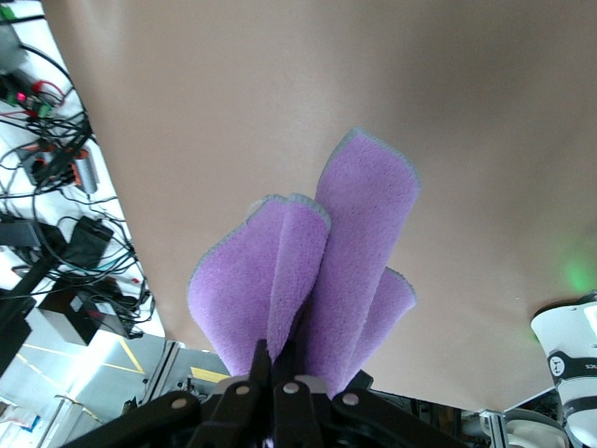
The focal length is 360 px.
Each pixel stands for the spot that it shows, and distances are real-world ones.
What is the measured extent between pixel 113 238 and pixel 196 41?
23.90 inches

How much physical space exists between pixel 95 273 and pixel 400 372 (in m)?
0.934

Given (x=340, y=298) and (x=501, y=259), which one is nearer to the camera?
(x=340, y=298)

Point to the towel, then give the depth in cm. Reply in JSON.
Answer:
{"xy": [326, 271], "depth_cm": 16.8}

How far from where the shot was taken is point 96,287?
1061mm

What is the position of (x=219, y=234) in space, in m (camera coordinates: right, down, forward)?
(-0.177, 0.020, 0.788)

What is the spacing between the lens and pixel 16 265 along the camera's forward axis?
1.091 metres

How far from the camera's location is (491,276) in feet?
2.324

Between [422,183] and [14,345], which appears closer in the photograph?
[422,183]

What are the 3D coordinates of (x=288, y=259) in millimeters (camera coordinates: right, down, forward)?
(-5, 15, 162)

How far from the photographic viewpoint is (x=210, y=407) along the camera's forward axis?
0.372ft

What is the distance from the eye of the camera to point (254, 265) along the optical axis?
17.9cm

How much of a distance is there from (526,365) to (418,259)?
1.678 feet

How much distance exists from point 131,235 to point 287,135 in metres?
0.511

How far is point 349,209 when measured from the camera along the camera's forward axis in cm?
17.6

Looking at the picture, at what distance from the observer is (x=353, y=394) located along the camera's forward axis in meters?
0.110

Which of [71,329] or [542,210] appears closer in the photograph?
[542,210]

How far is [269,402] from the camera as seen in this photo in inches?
4.78
